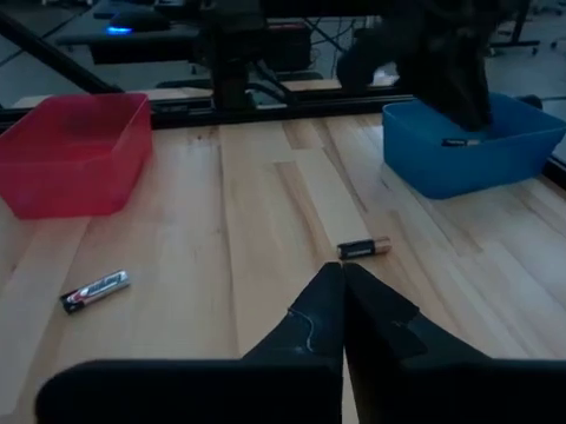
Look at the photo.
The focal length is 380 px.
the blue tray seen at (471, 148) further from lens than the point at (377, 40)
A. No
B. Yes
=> B
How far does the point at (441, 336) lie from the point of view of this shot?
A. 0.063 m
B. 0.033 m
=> A
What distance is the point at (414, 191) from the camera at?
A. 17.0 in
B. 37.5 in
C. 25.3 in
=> A
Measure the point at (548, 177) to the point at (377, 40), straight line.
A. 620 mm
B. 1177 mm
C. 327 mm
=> C
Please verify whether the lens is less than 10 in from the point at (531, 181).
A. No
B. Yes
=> A
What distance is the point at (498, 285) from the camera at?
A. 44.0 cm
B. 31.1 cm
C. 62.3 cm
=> B
